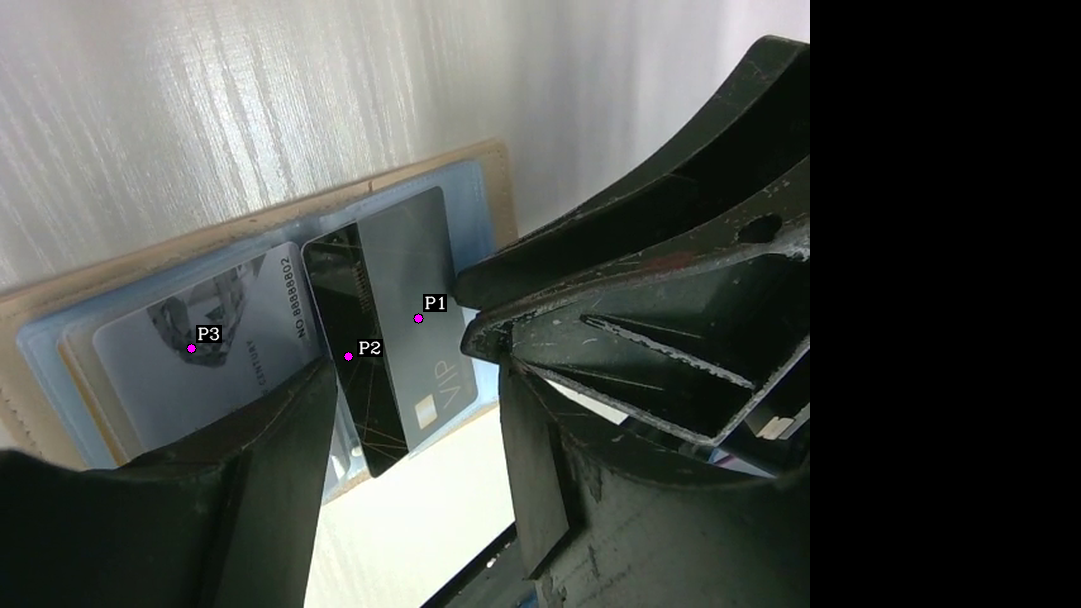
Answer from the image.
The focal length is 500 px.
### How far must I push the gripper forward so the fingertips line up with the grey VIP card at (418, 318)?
Around 23 mm.

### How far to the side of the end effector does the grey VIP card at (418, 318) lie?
Right by 1 mm.

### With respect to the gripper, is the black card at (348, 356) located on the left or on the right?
Left.

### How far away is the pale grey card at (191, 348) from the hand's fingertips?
Around 62 mm.

